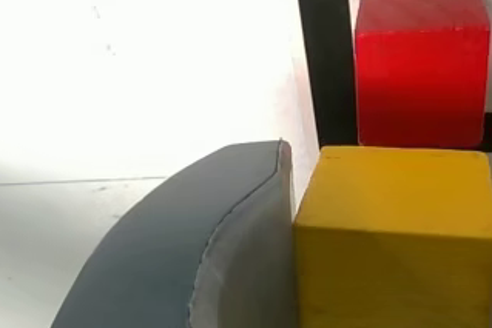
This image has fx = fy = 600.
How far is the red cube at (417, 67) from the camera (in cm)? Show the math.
Physical size: about 3.9 cm
Edge pixels: (355, 67), (486, 67)
Size in pixels = 486 - 355 = 131 px
Depth = focal length * physical size / size in pixels = 600 * 3.9 / 131 = 17.9 cm
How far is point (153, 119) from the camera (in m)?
0.255
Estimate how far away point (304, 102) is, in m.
0.241
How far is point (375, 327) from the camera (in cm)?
12.0
